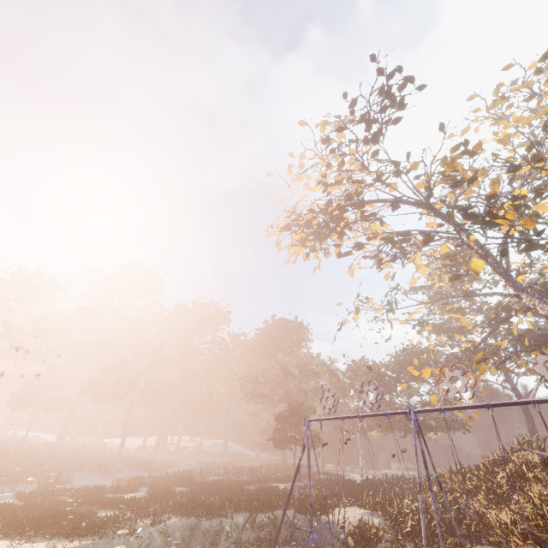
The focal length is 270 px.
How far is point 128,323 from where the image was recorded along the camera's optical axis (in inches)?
2867

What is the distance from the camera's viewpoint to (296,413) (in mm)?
36125

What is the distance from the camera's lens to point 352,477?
40156 mm

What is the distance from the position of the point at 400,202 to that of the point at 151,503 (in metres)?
29.2

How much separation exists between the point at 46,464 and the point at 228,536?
34062mm

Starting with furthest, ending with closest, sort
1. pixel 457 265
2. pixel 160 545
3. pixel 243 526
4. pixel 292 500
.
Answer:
1. pixel 457 265
2. pixel 292 500
3. pixel 243 526
4. pixel 160 545

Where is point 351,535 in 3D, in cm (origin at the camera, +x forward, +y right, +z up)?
(1586, 449, -1514)

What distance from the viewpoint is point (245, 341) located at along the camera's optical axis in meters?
76.8

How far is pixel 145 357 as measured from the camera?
195ft

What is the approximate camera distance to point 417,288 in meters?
45.7

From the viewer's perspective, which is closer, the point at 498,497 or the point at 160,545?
the point at 160,545

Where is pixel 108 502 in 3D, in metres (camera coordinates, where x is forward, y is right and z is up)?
(19.73, -11.93, -16.44)

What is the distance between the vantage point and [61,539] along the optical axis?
13.0 m

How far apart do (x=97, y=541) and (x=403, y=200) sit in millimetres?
26362

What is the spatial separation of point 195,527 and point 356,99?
27.3 meters

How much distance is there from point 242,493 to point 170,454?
5541cm

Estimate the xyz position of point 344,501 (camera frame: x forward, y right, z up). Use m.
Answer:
(21.28, 5.49, -17.66)

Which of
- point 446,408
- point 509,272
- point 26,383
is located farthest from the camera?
point 26,383

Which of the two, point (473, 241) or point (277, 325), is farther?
point (277, 325)

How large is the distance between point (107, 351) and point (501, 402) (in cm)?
5982

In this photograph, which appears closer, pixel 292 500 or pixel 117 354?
pixel 292 500

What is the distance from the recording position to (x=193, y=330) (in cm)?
6250

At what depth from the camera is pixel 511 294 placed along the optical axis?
1772cm
